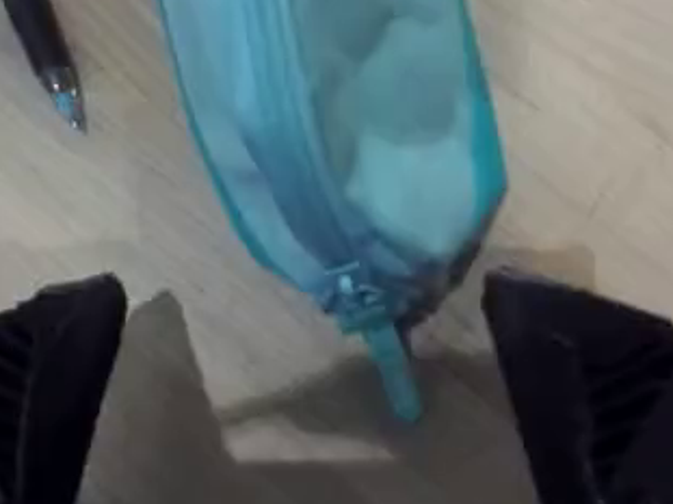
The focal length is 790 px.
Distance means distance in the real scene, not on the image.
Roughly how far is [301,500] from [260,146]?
0.345 ft

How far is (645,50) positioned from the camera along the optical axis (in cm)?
23.3

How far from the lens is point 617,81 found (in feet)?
0.762

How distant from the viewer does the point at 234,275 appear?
235 mm

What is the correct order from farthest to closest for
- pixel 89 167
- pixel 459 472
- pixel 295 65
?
pixel 89 167
pixel 459 472
pixel 295 65

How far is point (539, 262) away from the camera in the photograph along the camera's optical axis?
22.8 centimetres

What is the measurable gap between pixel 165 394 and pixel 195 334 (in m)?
0.020

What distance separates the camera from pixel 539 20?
236mm

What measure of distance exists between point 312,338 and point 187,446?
4.8 cm

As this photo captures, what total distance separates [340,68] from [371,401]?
3.79 inches

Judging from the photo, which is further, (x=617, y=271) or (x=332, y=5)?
(x=617, y=271)

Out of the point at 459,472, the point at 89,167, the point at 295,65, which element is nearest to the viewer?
the point at 295,65

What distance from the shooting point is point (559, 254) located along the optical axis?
0.228 metres

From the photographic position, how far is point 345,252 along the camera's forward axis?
19.1 cm

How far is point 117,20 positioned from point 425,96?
116mm

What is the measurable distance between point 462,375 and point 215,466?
0.076m

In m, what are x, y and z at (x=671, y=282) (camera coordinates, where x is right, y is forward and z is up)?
(0.093, 0.224, -0.008)

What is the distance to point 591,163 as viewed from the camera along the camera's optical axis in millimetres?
230

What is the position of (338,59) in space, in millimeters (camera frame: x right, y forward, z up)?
(0, 185, 45)

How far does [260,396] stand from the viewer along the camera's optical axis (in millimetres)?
230

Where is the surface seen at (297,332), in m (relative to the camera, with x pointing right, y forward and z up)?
(-0.012, 0.232, -0.023)

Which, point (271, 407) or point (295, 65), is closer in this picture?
point (295, 65)
